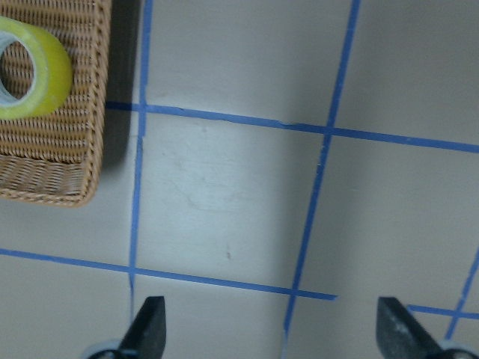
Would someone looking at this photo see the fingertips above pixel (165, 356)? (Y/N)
Y
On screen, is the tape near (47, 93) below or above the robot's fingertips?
above
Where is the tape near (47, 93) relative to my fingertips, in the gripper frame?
left 233 millimetres, up 129 millimetres and forward 245 millimetres
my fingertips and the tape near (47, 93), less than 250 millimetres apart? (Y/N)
N
